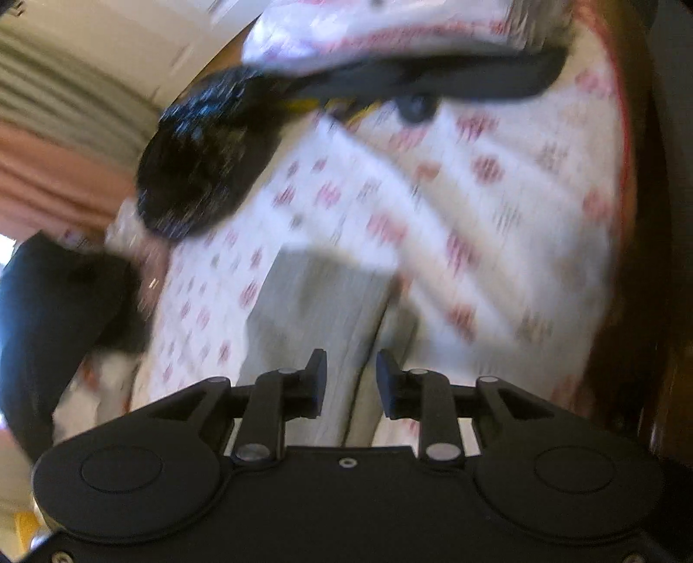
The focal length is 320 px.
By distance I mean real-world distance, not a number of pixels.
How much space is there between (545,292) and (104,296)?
0.68m

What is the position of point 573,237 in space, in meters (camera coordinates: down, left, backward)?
(-0.024, -0.121, -0.144)

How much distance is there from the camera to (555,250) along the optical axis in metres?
0.15

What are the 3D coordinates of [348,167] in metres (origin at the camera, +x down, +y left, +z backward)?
(-0.106, 0.002, -0.287)

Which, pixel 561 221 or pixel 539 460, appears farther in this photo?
pixel 561 221

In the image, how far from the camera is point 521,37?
0.466 feet

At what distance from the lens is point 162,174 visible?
386mm

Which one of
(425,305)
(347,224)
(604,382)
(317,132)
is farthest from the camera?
(317,132)

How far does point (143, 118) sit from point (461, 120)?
1.24 meters

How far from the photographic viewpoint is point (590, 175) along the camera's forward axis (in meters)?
0.14

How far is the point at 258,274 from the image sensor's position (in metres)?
0.33

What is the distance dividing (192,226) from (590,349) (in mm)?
475

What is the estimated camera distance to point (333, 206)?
11.01 inches

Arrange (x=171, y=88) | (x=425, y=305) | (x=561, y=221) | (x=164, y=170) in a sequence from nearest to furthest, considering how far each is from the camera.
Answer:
(x=561, y=221)
(x=425, y=305)
(x=164, y=170)
(x=171, y=88)

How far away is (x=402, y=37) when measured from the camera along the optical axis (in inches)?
6.98

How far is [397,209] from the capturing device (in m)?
0.23

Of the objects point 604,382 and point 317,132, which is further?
point 317,132

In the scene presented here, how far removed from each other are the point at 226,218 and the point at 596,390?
45.4cm

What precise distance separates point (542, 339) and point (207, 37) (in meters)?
0.85

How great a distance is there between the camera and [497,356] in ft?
0.50

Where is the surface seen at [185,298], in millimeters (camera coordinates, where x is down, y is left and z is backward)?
(26, 251, -443)

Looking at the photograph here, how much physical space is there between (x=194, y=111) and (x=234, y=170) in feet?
0.34

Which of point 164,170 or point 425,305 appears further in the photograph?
point 164,170
